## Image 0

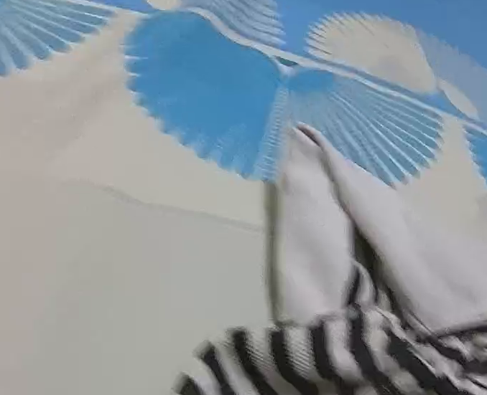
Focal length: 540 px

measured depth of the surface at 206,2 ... 18.6 inches.
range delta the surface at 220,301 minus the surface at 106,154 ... -2.0 inches.
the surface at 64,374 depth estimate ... 8.6 inches.
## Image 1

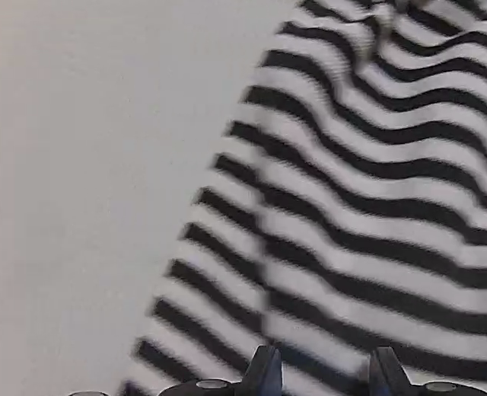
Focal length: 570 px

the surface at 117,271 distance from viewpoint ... 8.7 inches.
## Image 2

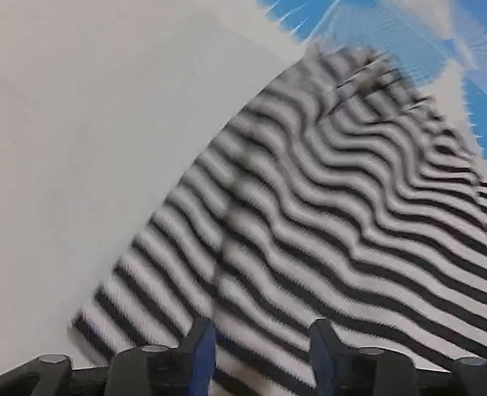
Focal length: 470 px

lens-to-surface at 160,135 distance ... 11.2 inches.
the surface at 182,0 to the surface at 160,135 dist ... 5.1 inches.
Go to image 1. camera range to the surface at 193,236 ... 8.8 inches.
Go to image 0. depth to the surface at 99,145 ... 12.5 inches.
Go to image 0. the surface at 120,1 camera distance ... 17.5 inches.
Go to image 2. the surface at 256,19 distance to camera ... 14.4 inches.
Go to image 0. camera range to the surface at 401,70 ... 18.7 inches.
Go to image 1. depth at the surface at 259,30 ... 11.0 inches.
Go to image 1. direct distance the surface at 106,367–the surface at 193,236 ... 2.4 inches.
